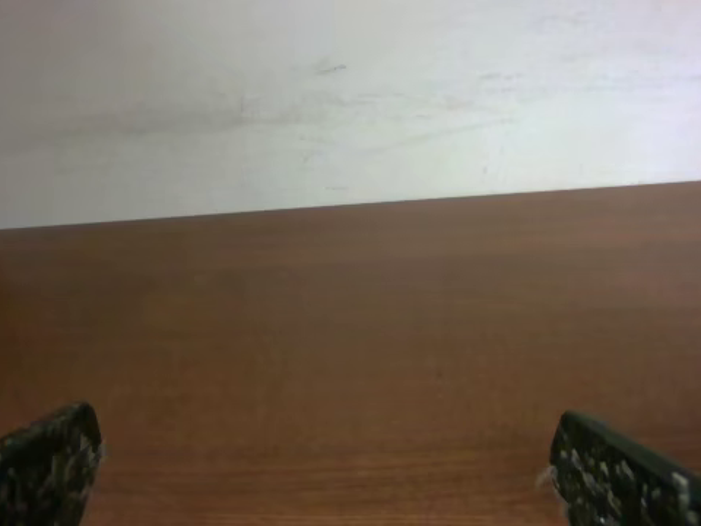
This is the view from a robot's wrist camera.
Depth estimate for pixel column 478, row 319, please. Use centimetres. That's 39.4 cm.
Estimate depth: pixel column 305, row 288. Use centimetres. Somewhere near 45.8 cm.
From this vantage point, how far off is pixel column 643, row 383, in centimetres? Around 31.9 cm.
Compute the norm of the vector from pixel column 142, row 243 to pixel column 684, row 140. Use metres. Around 0.664 m.
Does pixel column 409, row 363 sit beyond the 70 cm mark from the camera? Nope.
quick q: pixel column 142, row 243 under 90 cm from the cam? Yep.
